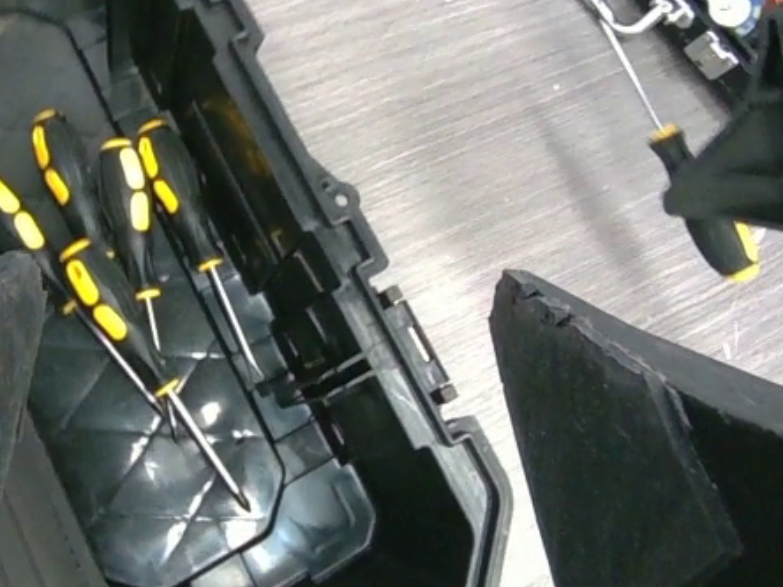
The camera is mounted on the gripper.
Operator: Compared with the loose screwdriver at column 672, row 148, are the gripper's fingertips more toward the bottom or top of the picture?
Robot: bottom
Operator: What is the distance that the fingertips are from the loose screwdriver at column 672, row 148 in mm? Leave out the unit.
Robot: 326
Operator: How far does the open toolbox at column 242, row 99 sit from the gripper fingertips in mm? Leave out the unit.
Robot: 203
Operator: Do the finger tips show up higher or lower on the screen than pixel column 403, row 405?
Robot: higher
